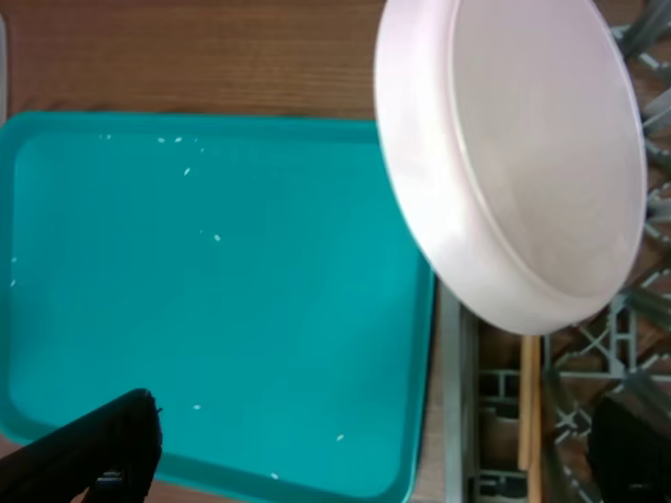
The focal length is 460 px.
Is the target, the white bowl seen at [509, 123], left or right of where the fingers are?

right

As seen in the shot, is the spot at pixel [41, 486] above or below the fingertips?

below

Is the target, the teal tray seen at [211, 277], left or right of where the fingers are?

left

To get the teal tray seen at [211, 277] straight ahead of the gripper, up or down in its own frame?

down

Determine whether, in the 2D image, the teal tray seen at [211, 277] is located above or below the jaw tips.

above

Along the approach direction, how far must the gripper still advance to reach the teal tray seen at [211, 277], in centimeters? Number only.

25.9

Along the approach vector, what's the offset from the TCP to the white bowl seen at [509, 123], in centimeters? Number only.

10.5

